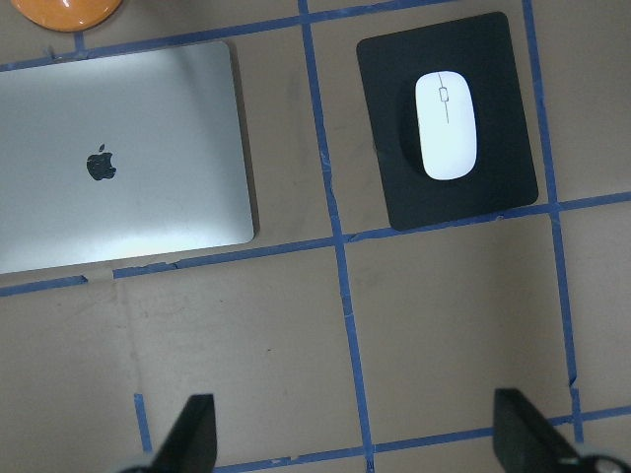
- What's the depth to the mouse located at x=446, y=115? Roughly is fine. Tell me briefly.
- Somewhere near 47 cm.
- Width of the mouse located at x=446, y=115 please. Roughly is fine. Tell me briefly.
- Approximately 6 cm.
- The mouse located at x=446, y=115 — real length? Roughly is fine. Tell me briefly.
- close to 11 cm
